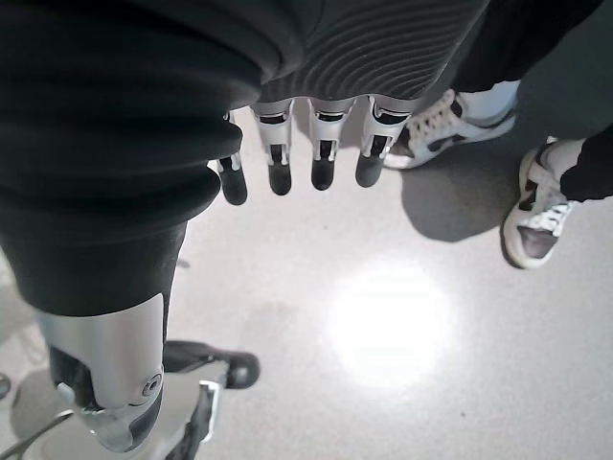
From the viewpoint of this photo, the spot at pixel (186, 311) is 0.559 metres away.
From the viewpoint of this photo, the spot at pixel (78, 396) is 0.061 metres away.
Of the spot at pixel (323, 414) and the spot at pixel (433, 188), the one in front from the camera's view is the spot at pixel (323, 414).
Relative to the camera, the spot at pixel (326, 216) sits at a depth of 0.609 metres.
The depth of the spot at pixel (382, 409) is 0.542 metres.
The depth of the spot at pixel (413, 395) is 0.549 metres.
